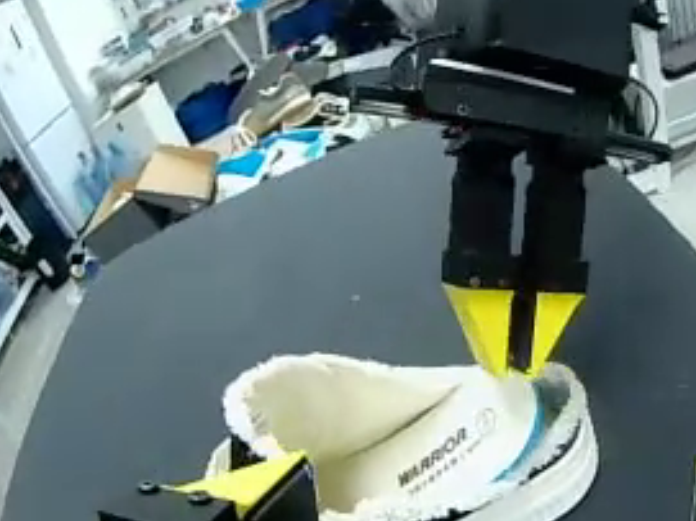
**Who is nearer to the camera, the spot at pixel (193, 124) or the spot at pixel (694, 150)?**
The nearer one is the spot at pixel (694, 150).

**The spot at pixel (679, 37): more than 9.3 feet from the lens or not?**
No

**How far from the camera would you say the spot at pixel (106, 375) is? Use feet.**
Looks like 1.8 feet.

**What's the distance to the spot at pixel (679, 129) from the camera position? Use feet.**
Approximately 4.8 feet.

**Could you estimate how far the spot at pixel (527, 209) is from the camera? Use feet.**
I'd say 0.7 feet.

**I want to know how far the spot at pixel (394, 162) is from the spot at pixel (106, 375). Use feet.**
Just about 1.3 feet.

